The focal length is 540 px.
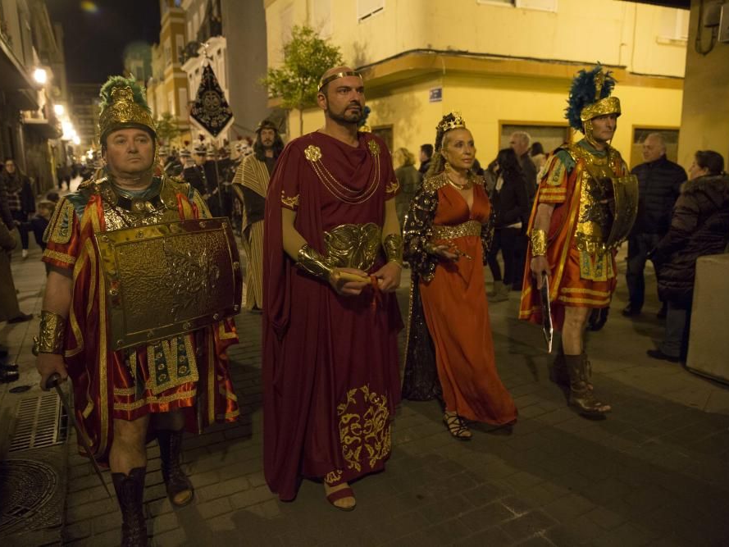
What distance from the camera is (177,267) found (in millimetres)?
2467

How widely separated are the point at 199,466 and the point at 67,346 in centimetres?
137

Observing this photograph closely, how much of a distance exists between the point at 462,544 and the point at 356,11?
14317 millimetres

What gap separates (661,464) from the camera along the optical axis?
337 centimetres

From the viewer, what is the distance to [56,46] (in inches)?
2116

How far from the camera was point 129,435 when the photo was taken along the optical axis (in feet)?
8.33

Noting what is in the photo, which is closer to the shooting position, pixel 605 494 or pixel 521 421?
pixel 605 494

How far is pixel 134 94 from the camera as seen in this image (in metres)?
2.60

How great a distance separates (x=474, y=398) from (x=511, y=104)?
11189 millimetres

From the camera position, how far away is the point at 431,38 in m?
12.1

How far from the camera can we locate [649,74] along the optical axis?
14.6 meters

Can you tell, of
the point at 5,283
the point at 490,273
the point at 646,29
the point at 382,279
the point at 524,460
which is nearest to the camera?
the point at 382,279

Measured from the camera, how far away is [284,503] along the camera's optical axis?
3055mm

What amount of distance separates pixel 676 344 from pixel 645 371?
1.73 ft

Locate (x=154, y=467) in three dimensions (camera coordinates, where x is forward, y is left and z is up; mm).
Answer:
(3471, 1366, -1259)

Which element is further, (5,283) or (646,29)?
(646,29)

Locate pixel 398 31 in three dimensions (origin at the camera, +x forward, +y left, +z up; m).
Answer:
(12.72, -0.80, 5.74)

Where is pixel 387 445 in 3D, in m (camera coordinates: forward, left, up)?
(3.23, -0.14, -1.04)

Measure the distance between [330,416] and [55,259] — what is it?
159cm

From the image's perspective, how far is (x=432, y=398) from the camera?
173 inches

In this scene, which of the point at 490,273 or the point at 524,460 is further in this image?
the point at 490,273

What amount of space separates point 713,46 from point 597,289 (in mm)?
6182

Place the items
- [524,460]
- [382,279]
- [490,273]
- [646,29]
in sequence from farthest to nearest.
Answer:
1. [646,29]
2. [490,273]
3. [524,460]
4. [382,279]
